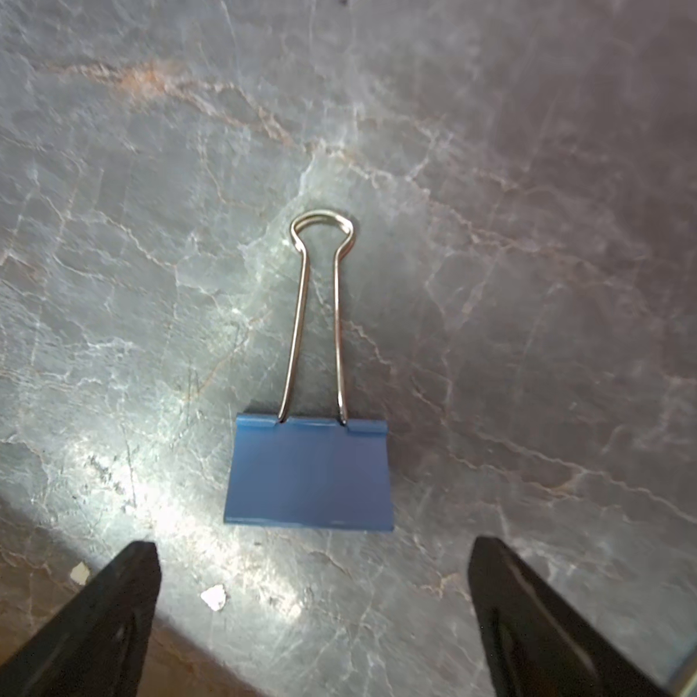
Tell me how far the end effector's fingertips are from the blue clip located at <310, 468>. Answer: 3.3 centimetres
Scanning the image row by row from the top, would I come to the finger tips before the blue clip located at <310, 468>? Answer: no
